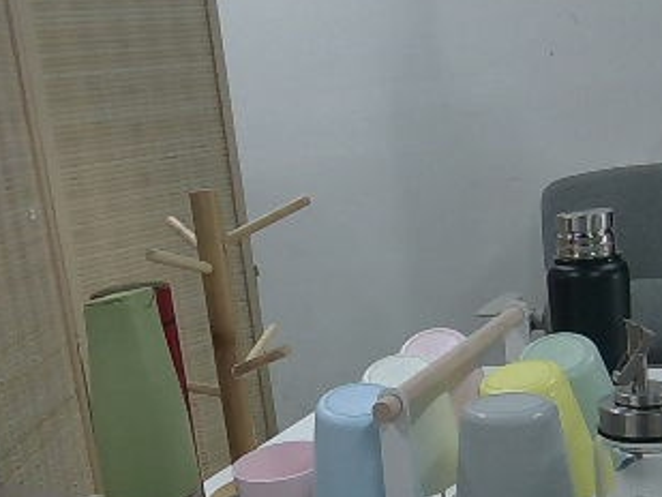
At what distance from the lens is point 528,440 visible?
55.6cm

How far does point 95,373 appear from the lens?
2.250 ft

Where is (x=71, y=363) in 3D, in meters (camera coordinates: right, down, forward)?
(-0.425, 0.188, 1.618)

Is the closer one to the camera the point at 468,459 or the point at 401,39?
the point at 468,459

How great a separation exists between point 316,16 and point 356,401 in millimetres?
2117

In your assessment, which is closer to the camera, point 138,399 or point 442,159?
point 138,399

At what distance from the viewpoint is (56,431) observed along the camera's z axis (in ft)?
5.059

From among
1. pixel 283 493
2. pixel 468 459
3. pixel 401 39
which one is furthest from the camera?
pixel 401 39

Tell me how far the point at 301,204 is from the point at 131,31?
100.9cm

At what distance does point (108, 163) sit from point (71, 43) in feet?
0.651

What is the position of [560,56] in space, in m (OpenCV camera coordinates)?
(0.527, -0.438, 2.360)

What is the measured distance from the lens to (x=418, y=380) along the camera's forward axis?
605 millimetres

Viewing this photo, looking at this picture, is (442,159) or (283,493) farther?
(442,159)

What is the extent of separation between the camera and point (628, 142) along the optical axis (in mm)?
2318

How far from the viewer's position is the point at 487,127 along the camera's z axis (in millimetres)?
2468

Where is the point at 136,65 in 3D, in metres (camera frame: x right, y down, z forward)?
(-0.333, -0.310, 1.738)

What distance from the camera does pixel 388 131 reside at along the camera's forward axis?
2588 millimetres

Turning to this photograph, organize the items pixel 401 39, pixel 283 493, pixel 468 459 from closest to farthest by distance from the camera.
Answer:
pixel 468 459 → pixel 283 493 → pixel 401 39

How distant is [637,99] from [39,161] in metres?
1.364

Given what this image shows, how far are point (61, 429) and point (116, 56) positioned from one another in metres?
0.629

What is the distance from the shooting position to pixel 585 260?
853 millimetres

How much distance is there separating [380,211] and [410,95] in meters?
0.304

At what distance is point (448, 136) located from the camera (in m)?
2.514
